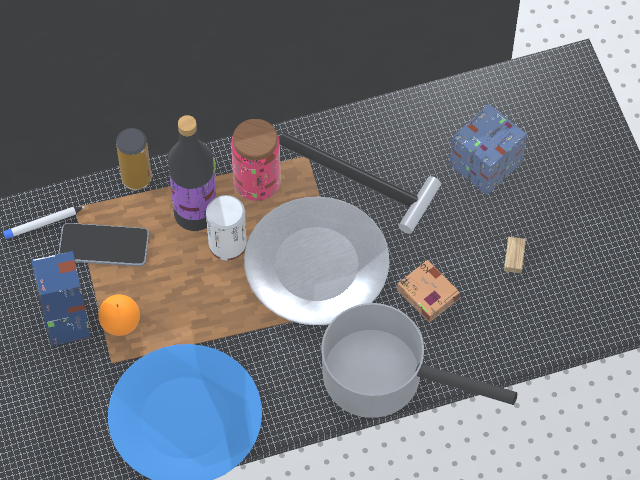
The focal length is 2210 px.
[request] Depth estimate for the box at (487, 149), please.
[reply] 3.83 m
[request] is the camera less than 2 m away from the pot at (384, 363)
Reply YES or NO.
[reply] NO
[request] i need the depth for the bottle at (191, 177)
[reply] 3.69 m
